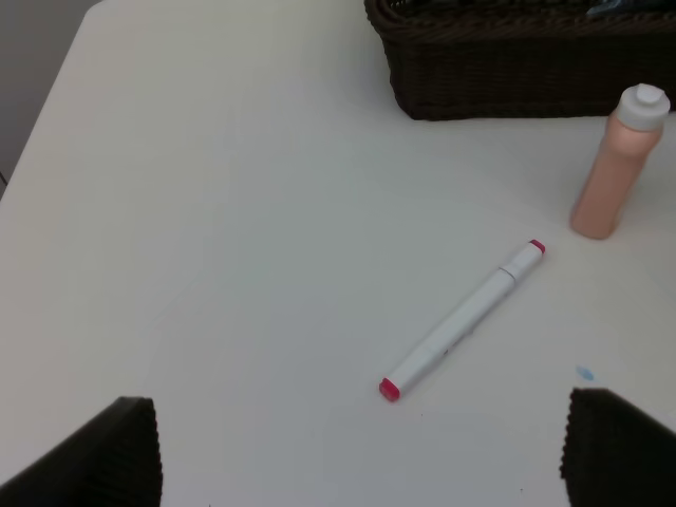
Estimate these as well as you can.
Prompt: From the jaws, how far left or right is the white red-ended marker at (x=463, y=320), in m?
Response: right by 0.069 m

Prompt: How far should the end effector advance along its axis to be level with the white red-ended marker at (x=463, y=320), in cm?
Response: 23.5 cm

